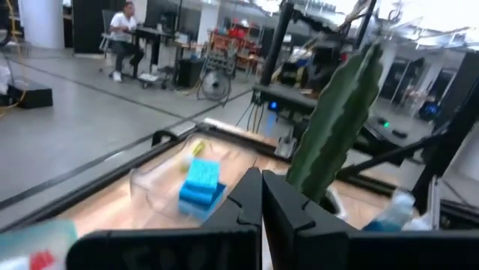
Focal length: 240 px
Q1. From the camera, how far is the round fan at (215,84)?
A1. around 3.30 m

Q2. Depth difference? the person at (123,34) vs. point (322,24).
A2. around 2.07 m

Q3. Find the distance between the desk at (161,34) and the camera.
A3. around 3.19 m

